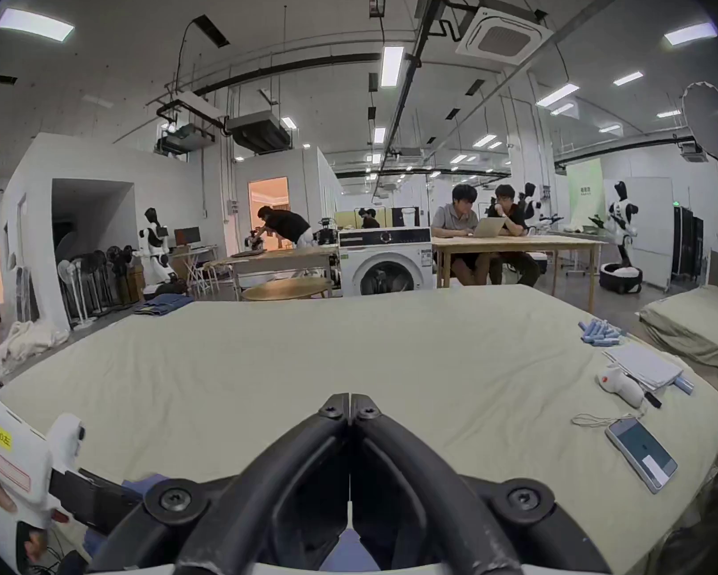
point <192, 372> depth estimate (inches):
19.7
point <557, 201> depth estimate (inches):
196.9
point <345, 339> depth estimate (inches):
27.0
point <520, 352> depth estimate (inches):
20.3
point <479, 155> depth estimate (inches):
299.4
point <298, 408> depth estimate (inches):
15.8
